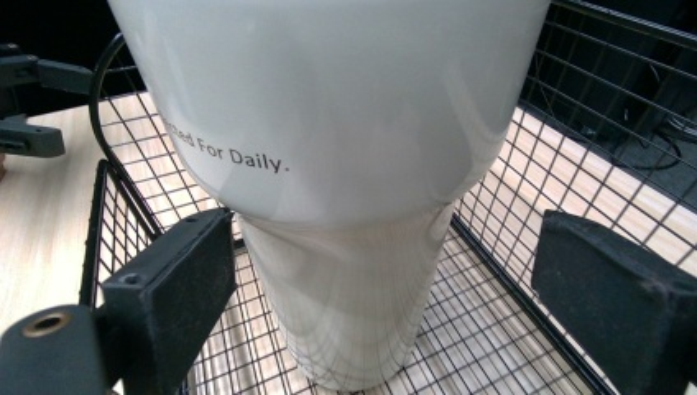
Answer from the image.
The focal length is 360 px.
Q1. Find the real distance, not the image one, between the point at (452,338) and the point at (531,170).
(A) 0.186 metres
(B) 0.353 metres
(C) 0.052 metres
(D) 0.098 metres
A1. (A) 0.186 metres

Q2. In this picture, how far from the camera is the point at (531,170)?
(A) 2.908 metres
(B) 0.321 metres
(C) 0.670 metres
(D) 1.395 metres
A2. (B) 0.321 metres

Q3. Please determine whether the point at (375,50) is closer to the camera than the point at (452,338).
(A) Yes
(B) No
A3. (A) Yes

